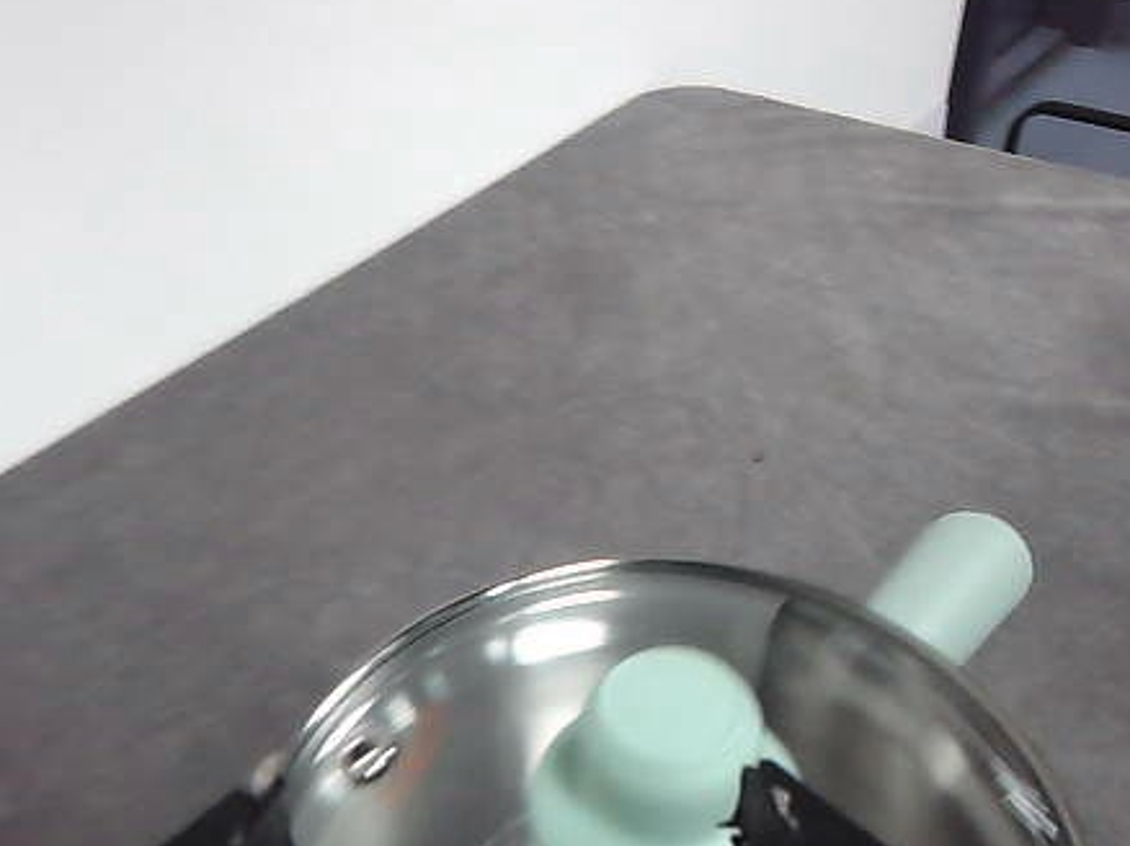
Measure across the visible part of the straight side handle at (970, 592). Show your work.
True size ~ 3.2 cm
Edges: (911, 542), (1003, 621)
Apparent size = sqrt((1003 - 911)**2 + (621 - 542)**2) = 121 px
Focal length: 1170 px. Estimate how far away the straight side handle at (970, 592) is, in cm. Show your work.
Depth = focal length * true size / apparent size = 1170 * 3.2 / 121 = 30.9 cm
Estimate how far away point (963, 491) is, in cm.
51.9
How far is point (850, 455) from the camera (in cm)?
54.1
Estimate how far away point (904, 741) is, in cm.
26.9
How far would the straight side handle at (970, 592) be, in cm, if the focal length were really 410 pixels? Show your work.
Depth = focal length * true size / apparent size = 410 * 3.2 / 121 = 10.8 cm
